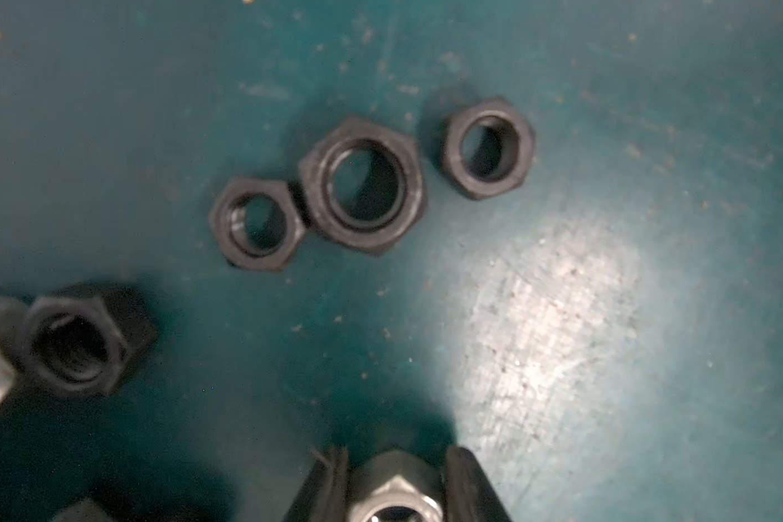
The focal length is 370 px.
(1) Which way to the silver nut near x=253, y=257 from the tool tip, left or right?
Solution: Left.
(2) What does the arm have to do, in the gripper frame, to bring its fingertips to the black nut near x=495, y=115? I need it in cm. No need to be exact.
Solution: 2 cm right, 8 cm up, 1 cm forward.
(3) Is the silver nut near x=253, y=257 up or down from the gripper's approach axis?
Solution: Up.
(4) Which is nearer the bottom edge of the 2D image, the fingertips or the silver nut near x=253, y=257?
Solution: The fingertips.
